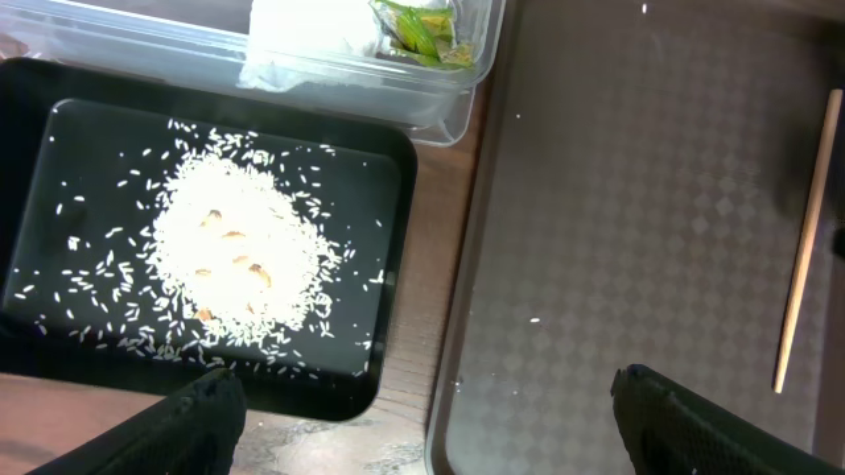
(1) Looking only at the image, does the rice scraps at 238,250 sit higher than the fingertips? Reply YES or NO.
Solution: YES
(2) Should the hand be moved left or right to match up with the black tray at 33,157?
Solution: Left
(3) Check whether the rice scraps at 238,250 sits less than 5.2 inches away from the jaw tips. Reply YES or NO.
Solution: NO
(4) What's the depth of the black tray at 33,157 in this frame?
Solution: 11.6 inches
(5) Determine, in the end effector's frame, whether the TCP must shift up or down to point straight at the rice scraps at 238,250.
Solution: Down
